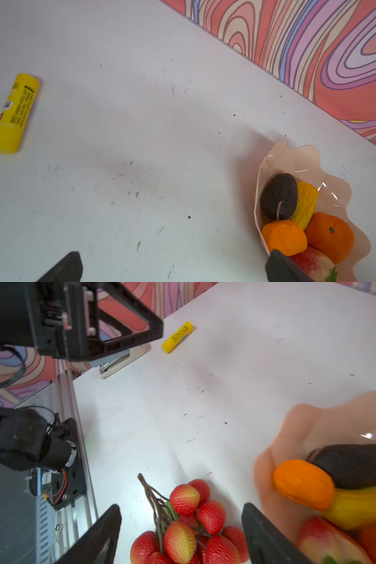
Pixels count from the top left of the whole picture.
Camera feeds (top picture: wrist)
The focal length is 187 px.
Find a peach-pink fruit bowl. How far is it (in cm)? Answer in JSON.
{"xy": [286, 154], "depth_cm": 36.1}
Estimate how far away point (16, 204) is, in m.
0.22
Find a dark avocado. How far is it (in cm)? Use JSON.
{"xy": [279, 195], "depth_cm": 30.4}
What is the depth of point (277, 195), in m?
0.31
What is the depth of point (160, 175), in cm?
29.5
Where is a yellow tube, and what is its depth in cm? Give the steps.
Pixel: (15, 113)
Endpoints: (0, 152), (30, 75)
Size in the image = √((30 − 0)² + (152 − 75)²) = 83 px
Actual size ≈ 9.9 cm
Distance from the camera = focal length × actual size ÷ size in the image = 187 × 9.9 ÷ 83 = 22.3 cm
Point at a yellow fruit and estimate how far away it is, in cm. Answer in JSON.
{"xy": [305, 201], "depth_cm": 32.8}
